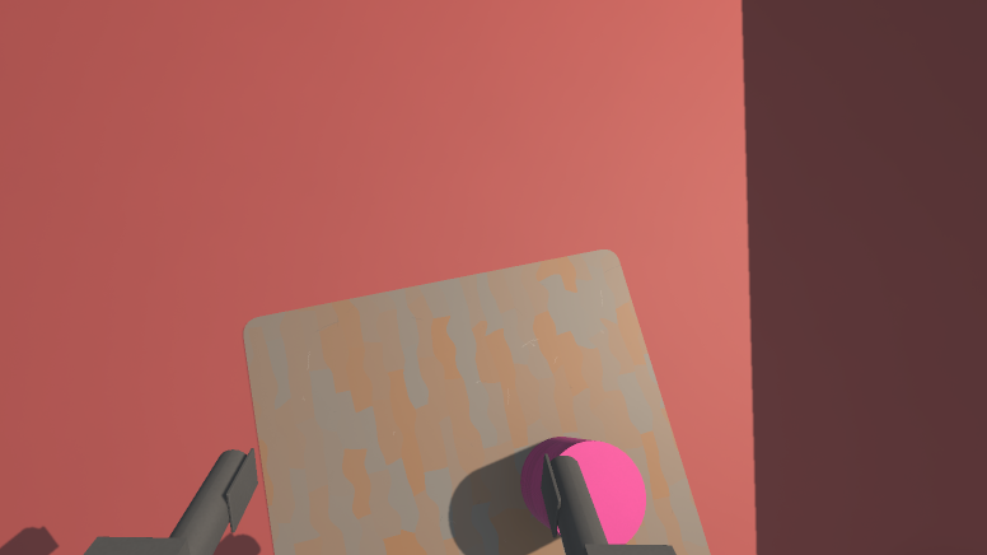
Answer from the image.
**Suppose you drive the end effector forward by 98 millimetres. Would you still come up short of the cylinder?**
no

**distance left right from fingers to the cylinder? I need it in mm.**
84 millimetres to the right

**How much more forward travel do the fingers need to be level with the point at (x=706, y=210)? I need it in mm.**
193 millimetres

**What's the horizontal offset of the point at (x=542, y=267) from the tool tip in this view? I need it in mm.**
71 millimetres to the right

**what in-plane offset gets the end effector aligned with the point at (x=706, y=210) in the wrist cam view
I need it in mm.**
177 millimetres to the right; 37 millimetres up

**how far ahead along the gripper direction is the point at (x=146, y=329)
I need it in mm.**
121 millimetres

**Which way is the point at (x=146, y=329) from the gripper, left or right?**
left

